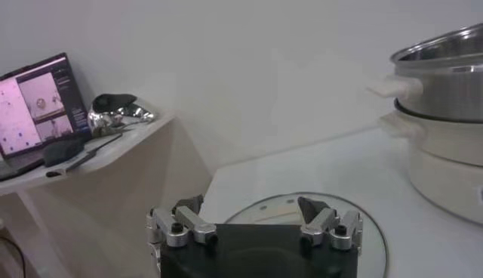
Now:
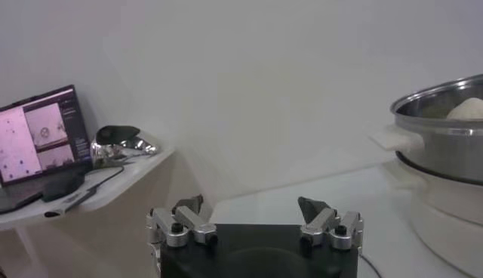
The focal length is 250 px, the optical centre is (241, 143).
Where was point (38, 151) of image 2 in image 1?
[35, 123]
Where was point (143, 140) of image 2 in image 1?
[140, 108]
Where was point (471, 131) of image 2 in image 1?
[472, 67]
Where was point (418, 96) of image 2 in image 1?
[419, 47]
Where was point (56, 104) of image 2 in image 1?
[49, 74]
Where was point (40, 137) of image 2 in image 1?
[36, 108]
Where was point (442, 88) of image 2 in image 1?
[444, 39]
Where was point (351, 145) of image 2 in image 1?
[350, 107]
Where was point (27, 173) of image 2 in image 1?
[27, 145]
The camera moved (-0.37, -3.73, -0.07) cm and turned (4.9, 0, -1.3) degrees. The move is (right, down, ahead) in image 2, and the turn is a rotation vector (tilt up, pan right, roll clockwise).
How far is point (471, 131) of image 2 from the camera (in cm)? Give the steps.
Same point in image 1: (472, 67)
Lens distortion: small
Corrected for the turn = (472, 67) rotated by (-4.9, 0, 1.3) degrees = (469, 95)
Parallax in y = 95 - 131 = -36 px
Pixels from centre = 95 - 143 = -48 px
Depth = (focal length * move down - pixels from centre * move ahead) / parallax = (250 * (-3.73) - (-48) * (-0.07)) / (-36) = (-932.5 - 3.36) / (-36) = -935.86 / (-36) = 26.0 cm
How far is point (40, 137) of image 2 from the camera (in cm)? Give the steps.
Same point in image 1: (36, 108)
Lens distortion: small
Corrected for the turn = (36, 108) rotated by (-4.9, 0, 1.3) degrees = (38, 125)
Parallax in y = 125 - 137 = -12 px
Pixels from centre = 125 - 143 = -18 px
Depth = (focal length * move down - pixels from centre * move ahead) / parallax = (250 * (-3.73) - (-18) * (-0.07)) / (-12) = (-932.5 - 1.26) / (-12) = -933.76 / (-12) = 77.8 cm
